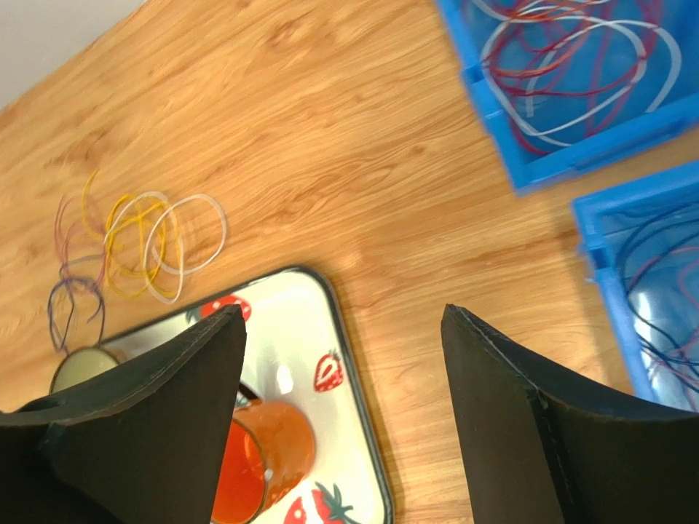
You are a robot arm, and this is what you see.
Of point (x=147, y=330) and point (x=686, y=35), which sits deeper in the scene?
point (x=147, y=330)
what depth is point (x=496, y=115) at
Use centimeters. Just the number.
28.9
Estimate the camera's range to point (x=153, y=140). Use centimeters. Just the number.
56.5
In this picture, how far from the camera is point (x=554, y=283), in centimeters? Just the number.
37.0
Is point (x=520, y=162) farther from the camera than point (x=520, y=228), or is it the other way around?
point (x=520, y=228)
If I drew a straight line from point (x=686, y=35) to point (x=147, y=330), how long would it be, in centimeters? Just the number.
55.8
